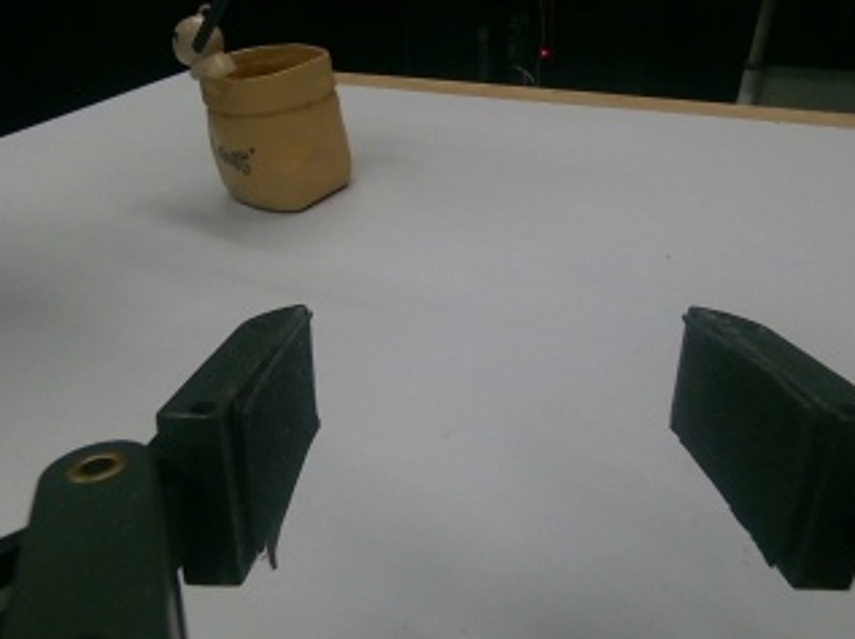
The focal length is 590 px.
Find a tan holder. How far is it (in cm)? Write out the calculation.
Position in the image: (273, 125)
Edges: (212, 141), (339, 115)
Size in the image = √((339 - 212)² + (141 - 115)²) = 130 px
Actual size ≈ 7.3 cm
Distance = focal length × actual size / size in the image = 590 × 7.3 / 130 = 33.1 cm
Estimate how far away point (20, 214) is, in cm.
37.2
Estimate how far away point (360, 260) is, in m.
0.290
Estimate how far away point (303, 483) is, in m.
0.183
